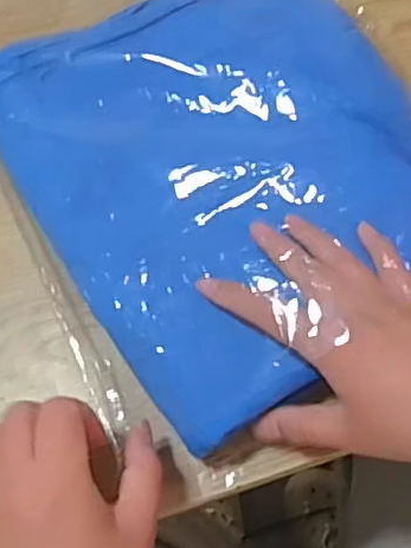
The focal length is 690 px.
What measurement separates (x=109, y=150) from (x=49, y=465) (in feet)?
0.559

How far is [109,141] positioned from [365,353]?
0.604 feet

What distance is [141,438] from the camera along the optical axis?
1.176 ft

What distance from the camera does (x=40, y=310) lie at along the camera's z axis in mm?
419

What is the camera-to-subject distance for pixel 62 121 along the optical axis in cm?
40.0

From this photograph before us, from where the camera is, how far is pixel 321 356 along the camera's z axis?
34.0 centimetres

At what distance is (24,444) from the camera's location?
327 millimetres

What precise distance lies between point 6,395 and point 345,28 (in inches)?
11.63

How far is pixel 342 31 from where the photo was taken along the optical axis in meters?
0.408

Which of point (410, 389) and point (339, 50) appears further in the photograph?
point (339, 50)

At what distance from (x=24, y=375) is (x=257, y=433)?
0.140 meters

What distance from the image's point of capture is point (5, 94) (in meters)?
0.413

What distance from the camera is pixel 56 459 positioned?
1.059ft

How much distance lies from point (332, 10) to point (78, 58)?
159mm

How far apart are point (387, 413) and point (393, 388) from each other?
12 mm

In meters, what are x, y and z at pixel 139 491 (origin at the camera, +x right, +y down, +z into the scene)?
(-0.030, 0.102, 0.339)

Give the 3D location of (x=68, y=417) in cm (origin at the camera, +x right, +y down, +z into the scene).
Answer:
(-6.3, 6.6, 33.5)

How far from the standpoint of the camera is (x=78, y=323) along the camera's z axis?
416 mm

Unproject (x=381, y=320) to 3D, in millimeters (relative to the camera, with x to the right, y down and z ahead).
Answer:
(87, 22, 338)
